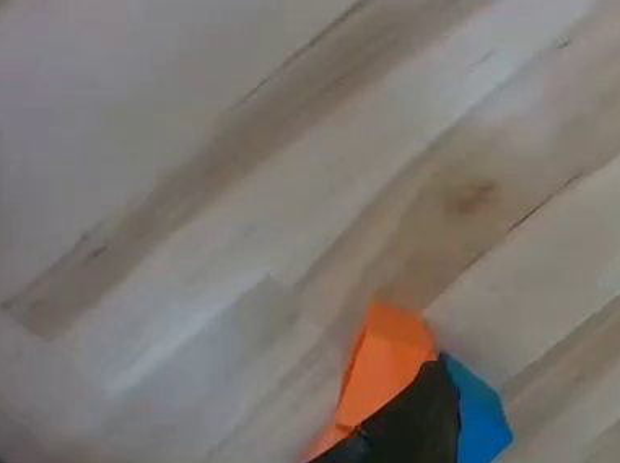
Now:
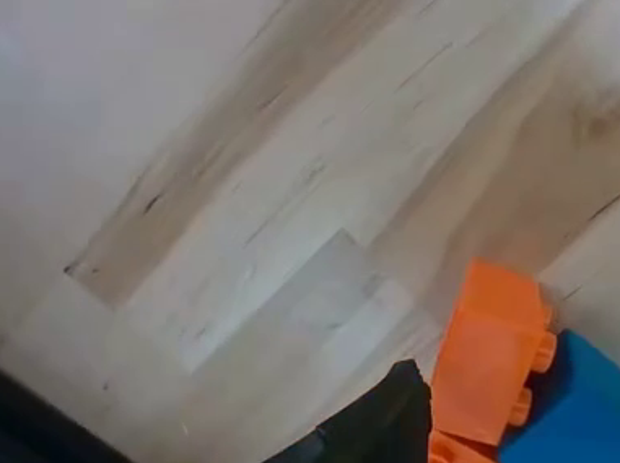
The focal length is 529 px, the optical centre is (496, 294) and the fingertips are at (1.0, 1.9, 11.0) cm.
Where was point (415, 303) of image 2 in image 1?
[323, 335]
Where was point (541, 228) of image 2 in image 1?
[423, 277]
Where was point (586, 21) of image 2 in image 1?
[464, 130]
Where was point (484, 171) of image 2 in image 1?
[381, 235]
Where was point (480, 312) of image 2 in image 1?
[382, 338]
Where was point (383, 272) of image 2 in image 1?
[299, 310]
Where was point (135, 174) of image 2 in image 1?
[83, 231]
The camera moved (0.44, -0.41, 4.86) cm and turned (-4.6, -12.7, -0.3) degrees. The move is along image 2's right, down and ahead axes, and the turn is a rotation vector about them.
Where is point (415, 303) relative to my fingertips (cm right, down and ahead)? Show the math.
Same point in image 1: (323, 335)
Lens distortion: small
Without the rotation = (323, 335) rotated by (4.6, 12.7, 0.3) degrees = (446, 291)
Disparity in x = 446 - 415 = 31 px
Pixels from centre = 446 - 496 = -50 px
Depth = (focal length * move right - pixels from centre * move ahead) / disparity = (529 * 0.44 - (-50) * 4.86) / 31 = (232.76 - (-243)) / 31 = 475.76 / 31 = 15.3 cm
Right of the camera = (x - centre x) * depth / focal length = (415 - 496) * 15.3 / 529 = -2.3 cm
Down from the camera = (y - centre y) * depth / focal length = (303 - 294) * 15.3 / 529 = 0.3 cm
Offset = (right, down, depth) - fingertips = (-2.3, 0.3, 15.3) - (1.0, 1.9, 11.0) = (-3.3, -1.6, 4.3) cm
If I closed now, would that point be between the fingertips? no
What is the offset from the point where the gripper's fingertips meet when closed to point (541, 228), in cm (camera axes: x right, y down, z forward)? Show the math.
Same point in image 1: (423, 277)
Lens distortion: small
Without the rotation = (423, 277) rotated by (4.6, 12.7, 0.3) degrees = (541, 234)
Disparity in y = 234 - 228 = 6 px, too small to triangulate
Depth by eye ≈ 13.5 cm
Right of the camera = (x - centre x) * depth / focal length = (541 - 496) * 13.5 / 529 = 1.1 cm
Down from the camera = (y - centre y) * depth / focal length = (228 - 294) * 13.5 / 529 = -1.7 cm
Offset = (right, down, depth) - fingertips = (1.1, -1.7, 13.5) - (1.0, 1.9, 11.0) = (0.1, -3.6, 2.5) cm
If I closed now, would that point be between the fingertips? no
